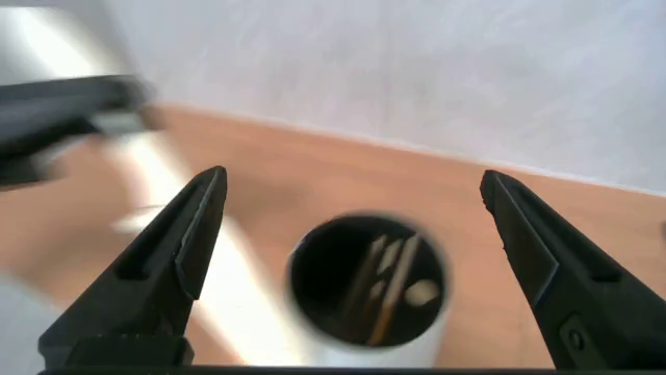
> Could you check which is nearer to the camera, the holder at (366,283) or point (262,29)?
holder at (366,283)
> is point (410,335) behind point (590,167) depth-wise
No.
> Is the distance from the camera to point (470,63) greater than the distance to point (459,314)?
Yes.
